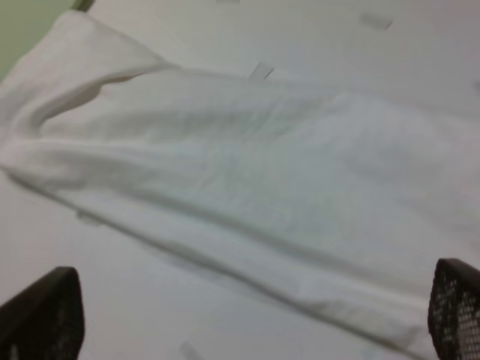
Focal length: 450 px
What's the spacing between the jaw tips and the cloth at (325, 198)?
approximately 28.7 centimeters

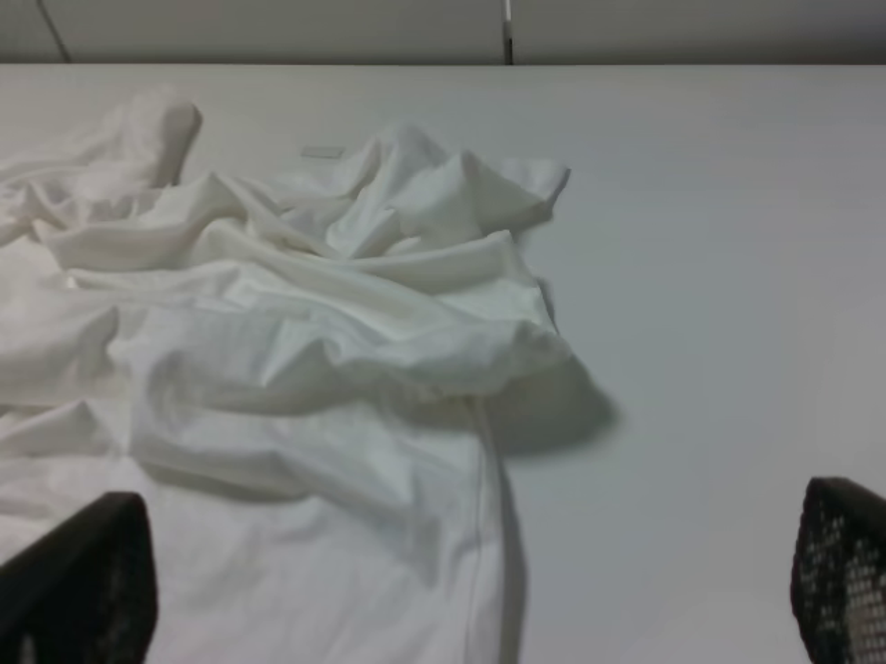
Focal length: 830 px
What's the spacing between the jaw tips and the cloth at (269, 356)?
approximately 32.7 centimeters

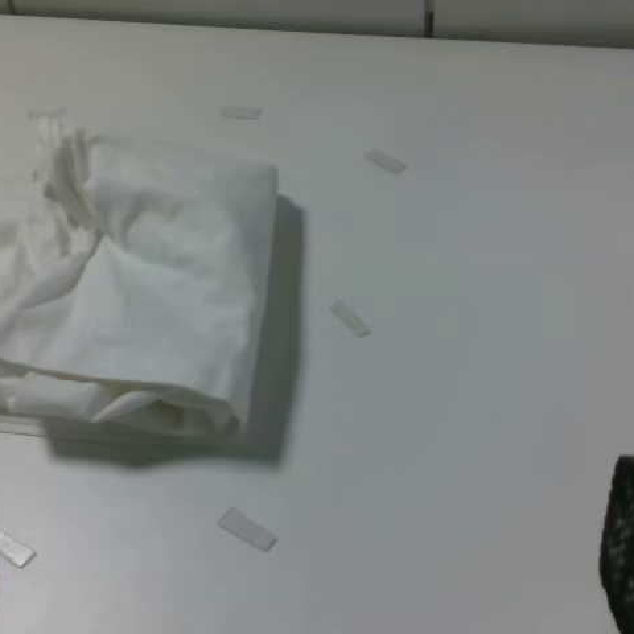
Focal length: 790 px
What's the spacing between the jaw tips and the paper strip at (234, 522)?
approximately 28.2 centimeters

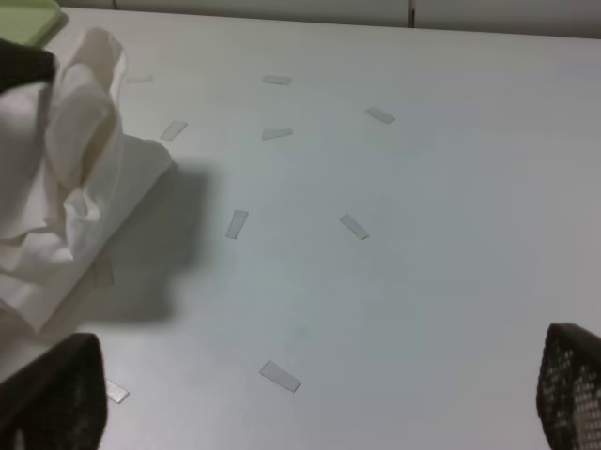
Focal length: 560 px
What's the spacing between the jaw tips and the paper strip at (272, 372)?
approximately 28.2 centimeters

